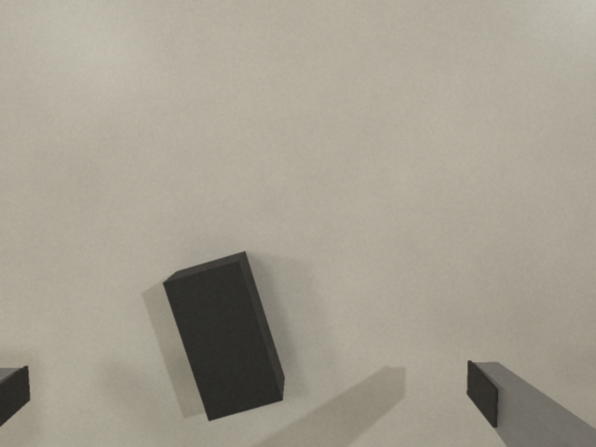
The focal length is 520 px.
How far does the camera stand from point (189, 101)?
0.144m

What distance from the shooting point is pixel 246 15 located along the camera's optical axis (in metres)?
0.142

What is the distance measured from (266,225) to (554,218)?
0.268ft

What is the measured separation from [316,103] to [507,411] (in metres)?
0.090

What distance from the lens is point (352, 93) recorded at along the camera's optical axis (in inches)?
5.66

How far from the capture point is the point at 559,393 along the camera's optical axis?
0.153 m

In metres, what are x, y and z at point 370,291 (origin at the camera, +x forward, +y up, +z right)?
(0.150, -0.020, 0.021)

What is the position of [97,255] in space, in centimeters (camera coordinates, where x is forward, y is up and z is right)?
(15.0, -0.9, -5.8)

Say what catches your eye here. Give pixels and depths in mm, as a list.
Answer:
- block (225,335): 136 mm

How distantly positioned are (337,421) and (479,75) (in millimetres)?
107

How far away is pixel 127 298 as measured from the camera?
0.495 ft

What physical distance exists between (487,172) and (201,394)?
0.326ft

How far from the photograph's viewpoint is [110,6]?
142mm

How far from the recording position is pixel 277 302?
15.1 cm

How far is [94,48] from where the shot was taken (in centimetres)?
14.3
